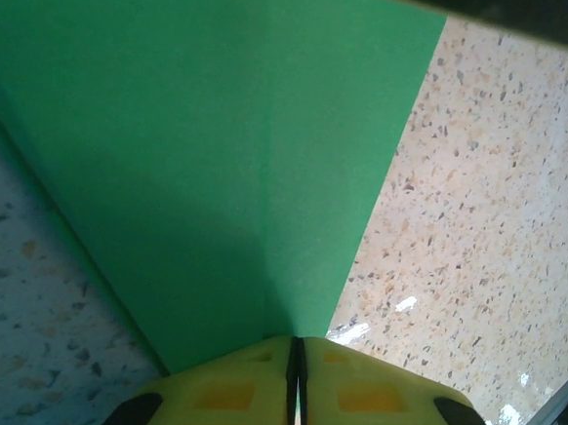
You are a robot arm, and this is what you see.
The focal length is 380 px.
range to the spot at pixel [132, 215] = 6.5 centimetres
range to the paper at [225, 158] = 7.1 centimetres
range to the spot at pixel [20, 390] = 6.3 centimetres
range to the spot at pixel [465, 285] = 13.3 centimetres
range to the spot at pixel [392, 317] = 11.4 centimetres
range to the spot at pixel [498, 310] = 15.4 centimetres
